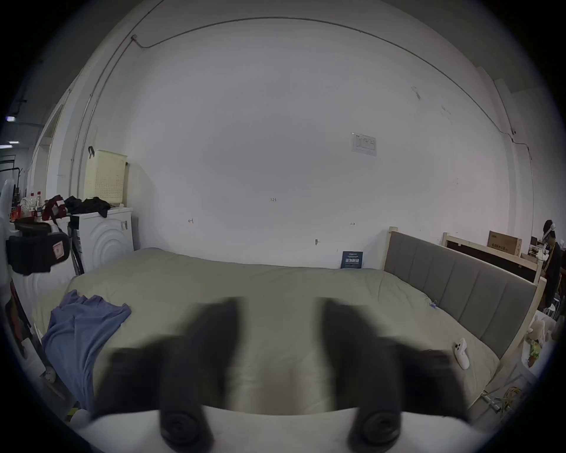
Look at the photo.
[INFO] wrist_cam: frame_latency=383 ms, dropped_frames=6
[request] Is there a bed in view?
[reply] Yes, there is.
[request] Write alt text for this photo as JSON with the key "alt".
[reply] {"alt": "Wide-angle view of a bed with a greenish cover and a grey padded headboard against a plain white wall"}
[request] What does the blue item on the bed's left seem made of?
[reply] Fabric
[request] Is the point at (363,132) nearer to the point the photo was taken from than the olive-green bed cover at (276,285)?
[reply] No.
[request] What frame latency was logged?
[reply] The logged frame latency was 383 ms.
